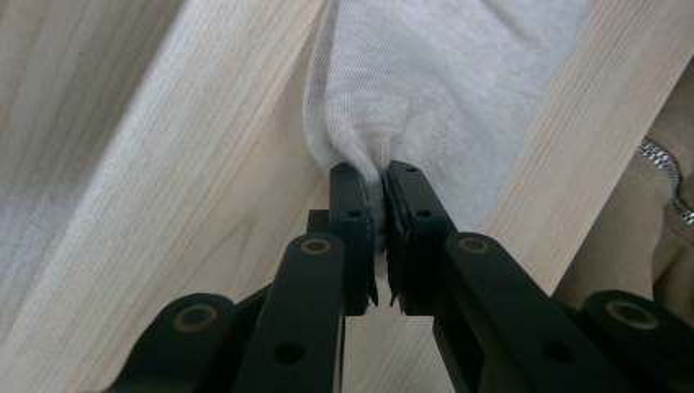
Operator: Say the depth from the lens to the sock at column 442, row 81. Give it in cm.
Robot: 11.2
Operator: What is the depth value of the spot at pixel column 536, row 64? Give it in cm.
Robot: 13.4
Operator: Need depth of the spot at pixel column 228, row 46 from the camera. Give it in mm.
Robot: 114
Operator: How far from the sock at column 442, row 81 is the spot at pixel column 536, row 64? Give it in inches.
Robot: 1.9
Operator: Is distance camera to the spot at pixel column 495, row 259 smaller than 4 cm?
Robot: No
